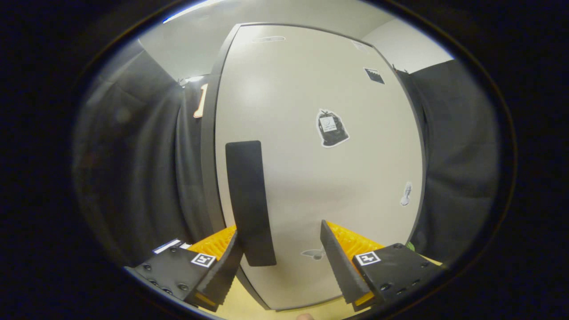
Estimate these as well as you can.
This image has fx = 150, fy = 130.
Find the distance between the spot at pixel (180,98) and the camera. ~66.1 cm
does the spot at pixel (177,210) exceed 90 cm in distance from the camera no
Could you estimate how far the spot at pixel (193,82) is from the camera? ~71.8 cm
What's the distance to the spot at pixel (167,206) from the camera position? ~51.3 cm
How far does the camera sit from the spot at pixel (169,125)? ~58.5 cm
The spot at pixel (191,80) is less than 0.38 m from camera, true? no
